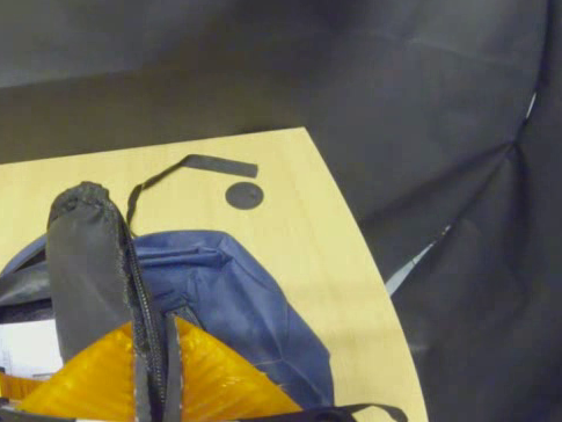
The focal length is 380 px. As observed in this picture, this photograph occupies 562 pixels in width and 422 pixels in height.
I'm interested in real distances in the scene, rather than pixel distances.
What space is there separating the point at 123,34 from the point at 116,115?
16.1 centimetres

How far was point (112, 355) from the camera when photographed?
0.105 metres

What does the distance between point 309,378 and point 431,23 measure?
1.812 ft

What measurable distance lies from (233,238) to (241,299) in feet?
0.311

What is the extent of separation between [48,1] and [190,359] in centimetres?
51.9

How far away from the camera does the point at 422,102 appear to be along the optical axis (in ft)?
1.967

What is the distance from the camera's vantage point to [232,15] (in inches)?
17.78

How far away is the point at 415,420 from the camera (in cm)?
35.2

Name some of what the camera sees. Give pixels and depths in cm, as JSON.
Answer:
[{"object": "table", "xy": [311, 246], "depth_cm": 51.0}]

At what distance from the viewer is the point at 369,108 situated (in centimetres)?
60.8

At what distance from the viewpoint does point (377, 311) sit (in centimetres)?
45.0

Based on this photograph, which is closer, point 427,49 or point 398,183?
point 427,49

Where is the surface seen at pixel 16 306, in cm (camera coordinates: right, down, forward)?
(-27.9, 12.8, 33.4)

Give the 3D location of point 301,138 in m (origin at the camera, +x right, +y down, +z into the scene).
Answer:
(0.041, -0.142, 0.662)

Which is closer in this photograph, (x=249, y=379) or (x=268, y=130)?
(x=249, y=379)

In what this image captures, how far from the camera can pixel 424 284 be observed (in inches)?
34.10

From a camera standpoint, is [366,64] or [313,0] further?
[366,64]

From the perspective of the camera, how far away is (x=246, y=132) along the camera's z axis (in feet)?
2.143
